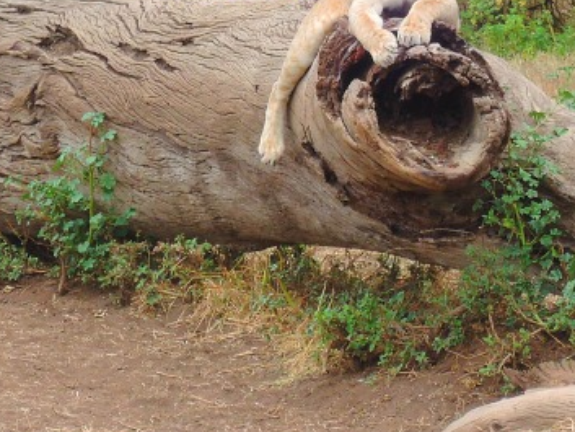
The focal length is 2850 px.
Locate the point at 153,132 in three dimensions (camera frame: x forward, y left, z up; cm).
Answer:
(1520, 71, 44)

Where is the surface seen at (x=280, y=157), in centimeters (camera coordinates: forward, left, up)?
(1358, 3, 28)

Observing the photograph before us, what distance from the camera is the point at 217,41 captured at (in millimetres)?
14983

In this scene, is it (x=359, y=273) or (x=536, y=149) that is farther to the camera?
(x=359, y=273)

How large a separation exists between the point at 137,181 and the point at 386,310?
2.26m

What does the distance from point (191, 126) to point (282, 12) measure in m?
0.80

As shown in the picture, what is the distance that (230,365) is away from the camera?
1407 cm

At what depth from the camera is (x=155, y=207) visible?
50.7ft

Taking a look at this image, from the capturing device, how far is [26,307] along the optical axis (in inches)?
622

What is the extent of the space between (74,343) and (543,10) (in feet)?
42.7

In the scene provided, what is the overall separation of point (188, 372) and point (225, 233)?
1.41 m

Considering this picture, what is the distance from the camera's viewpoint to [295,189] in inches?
543

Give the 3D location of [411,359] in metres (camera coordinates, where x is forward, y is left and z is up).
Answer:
(13.32, -0.58, -0.67)

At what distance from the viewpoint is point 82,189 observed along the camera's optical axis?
15908 mm

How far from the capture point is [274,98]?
43.8ft

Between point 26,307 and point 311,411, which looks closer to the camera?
point 311,411

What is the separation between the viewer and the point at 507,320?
1309 cm

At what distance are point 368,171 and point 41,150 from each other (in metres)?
4.38

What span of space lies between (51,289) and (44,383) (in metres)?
2.88

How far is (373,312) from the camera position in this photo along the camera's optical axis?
13.8 meters

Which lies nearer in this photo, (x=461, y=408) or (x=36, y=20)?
(x=461, y=408)
